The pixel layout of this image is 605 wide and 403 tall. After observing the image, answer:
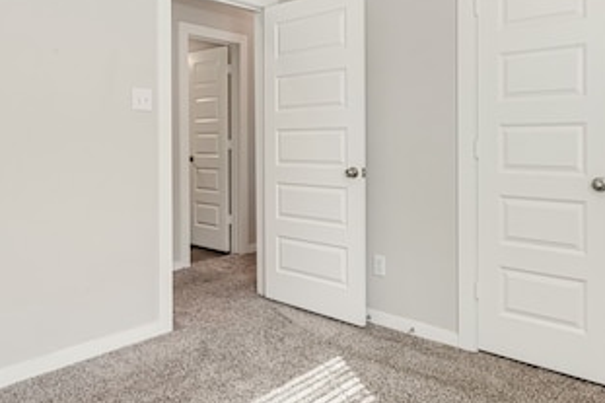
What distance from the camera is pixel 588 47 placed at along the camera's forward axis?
2358 mm

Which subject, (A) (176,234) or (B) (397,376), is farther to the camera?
(A) (176,234)

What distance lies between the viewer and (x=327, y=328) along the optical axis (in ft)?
10.5

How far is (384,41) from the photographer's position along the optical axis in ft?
9.92

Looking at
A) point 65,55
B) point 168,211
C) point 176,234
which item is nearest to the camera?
point 65,55

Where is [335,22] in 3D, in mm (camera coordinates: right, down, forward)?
(193, -1089, 3069)

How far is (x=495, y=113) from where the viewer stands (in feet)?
8.73

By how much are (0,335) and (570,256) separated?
8.62ft

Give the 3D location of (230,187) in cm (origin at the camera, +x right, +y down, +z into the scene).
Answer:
(-74, -16, 529)

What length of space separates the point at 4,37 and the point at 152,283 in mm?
1486

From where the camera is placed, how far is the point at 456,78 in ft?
9.07

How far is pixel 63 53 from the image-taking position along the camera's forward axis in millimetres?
2458

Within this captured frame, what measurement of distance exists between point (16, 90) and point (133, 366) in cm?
143

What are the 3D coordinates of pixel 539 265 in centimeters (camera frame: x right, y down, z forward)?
(112, 29, 263)

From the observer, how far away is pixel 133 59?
2.73 m

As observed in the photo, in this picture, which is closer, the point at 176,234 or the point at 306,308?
the point at 306,308

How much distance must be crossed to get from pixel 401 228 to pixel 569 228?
0.87m

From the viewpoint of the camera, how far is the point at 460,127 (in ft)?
9.08

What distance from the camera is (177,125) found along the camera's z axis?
15.2 feet

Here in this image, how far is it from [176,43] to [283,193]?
1952 millimetres

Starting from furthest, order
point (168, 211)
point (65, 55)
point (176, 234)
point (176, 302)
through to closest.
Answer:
point (176, 234) > point (176, 302) > point (168, 211) > point (65, 55)

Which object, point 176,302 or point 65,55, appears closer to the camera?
point 65,55

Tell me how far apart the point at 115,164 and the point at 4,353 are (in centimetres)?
100
